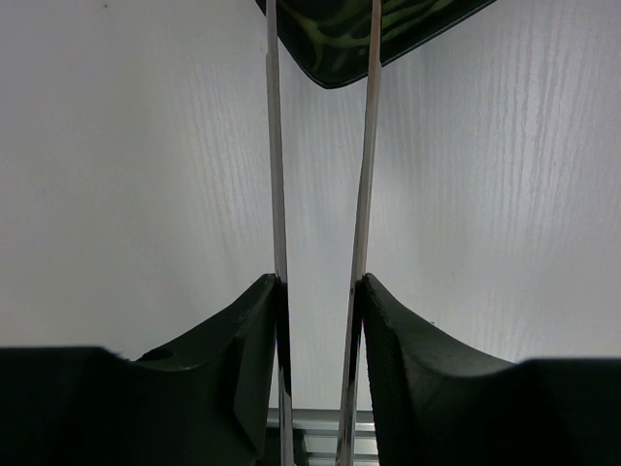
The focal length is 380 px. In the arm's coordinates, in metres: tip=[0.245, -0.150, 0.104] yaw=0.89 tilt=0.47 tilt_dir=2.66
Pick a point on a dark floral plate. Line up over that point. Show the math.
Dark floral plate: pixel (324, 33)
Going straight down, the gripper lands at: (334, 205)
Offset right in the picture ~ -0.003 m
Offset up in the picture ~ 0.093 m
Picture right, in the arm's axes = (cos(yaw), sin(yaw)) = (cos(0.89), sin(0.89)) = (0.629, 0.777)
Picture up, in the arm's axes = (-sin(yaw), cos(yaw)) = (-0.777, 0.629)
Move = offset right * picture right + offset up * picture up = -0.003 * (0.629, 0.777) + 0.093 * (-0.777, 0.629) = (-0.074, 0.056) m
Target = tip + move = (0.245, -0.150) + (-0.074, 0.056) = (0.171, -0.094) m
Length of the move = sqrt((-0.074)**2 + 0.056**2) = 0.093 m
Lined up before the move (within 0.02 m)? 0.093 >= 0.02, so no
